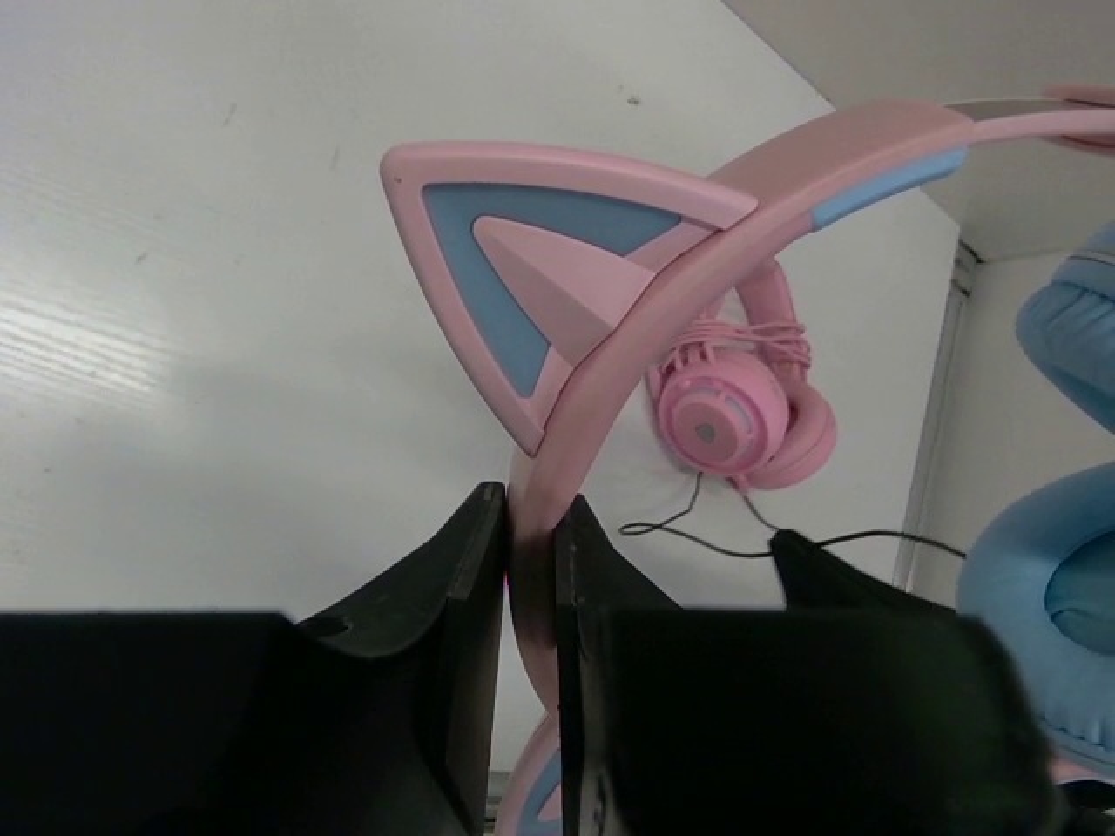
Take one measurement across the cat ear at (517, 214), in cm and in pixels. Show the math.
Actual size ≈ 3.7 cm
Opposite edges: (439, 143), (626, 313)
Size in the image = √((626 − 439)² + (313 − 143)²) = 253 px
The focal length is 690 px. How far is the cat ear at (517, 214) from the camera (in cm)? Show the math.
Depth = focal length × actual size / size in the image = 690 × 3.7 / 253 = 10.1 cm
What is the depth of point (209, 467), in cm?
40.7
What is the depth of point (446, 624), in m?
0.080
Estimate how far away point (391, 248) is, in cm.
46.4
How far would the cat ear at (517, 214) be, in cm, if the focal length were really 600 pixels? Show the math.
Depth = focal length × actual size / size in the image = 600 × 3.7 / 253 = 8.8 cm
